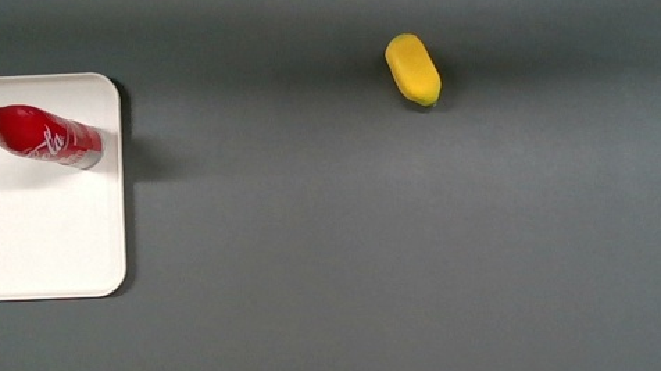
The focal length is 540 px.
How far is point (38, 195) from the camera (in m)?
0.640
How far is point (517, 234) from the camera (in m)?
0.641
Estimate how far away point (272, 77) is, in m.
0.642
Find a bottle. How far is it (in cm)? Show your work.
Position in the image: (31, 132)
Edge pixels: (18, 155), (34, 107)
Size in pixels = √((34 − 18)² + (155 − 107)²) = 51 px
Actual size ≈ 4.9 cm
Depth = focal length × actual size ÷ size in pixels = 540 × 4.9 ÷ 51 = 51.9 cm
